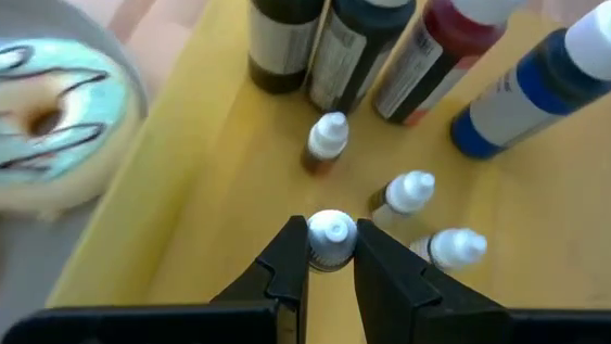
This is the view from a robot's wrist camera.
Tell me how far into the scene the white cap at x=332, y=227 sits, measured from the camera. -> 3.8in
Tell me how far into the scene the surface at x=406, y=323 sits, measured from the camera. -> 2.5in
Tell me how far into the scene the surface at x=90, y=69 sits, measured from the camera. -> 6.3in
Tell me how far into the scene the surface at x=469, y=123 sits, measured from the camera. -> 7.7in
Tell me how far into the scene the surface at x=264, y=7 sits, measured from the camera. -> 5.7in
